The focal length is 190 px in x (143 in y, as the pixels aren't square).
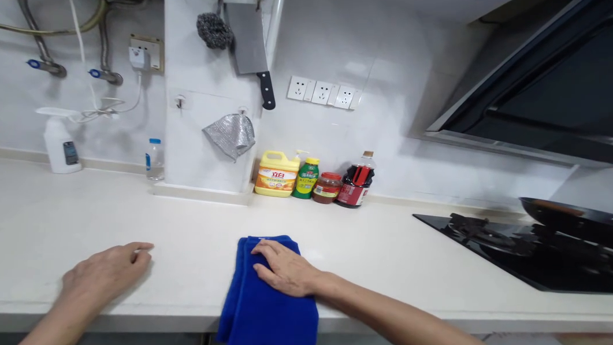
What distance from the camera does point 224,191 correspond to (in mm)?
578

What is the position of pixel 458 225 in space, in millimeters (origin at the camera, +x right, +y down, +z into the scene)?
(593, 281, 784)

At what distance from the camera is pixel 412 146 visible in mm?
839

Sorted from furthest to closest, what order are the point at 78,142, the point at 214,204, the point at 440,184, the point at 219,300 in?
the point at 440,184
the point at 78,142
the point at 214,204
the point at 219,300

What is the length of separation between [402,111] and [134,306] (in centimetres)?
97.5

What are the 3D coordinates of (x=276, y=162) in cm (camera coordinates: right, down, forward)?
(-11.5, -5.0, 69.4)

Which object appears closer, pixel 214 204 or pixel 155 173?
pixel 214 204

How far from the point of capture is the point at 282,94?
678mm

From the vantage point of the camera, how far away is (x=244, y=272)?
30.0cm

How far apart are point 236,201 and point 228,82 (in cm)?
43.4

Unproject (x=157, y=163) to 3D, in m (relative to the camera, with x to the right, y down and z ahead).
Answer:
(-0.566, -0.047, 0.672)

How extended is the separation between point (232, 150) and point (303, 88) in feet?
1.350

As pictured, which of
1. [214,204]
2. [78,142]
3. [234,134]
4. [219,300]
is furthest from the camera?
[78,142]

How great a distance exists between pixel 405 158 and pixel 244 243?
77.8cm

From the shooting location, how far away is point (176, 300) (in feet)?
0.766

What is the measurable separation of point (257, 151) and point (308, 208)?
351 mm

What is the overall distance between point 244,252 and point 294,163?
17.70 inches

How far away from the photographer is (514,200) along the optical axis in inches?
45.73

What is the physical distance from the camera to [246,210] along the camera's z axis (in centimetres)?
55.4

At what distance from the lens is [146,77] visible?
0.602 m

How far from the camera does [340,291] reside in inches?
10.38

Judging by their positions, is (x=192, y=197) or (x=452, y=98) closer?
(x=192, y=197)

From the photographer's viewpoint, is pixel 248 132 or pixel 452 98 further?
pixel 452 98
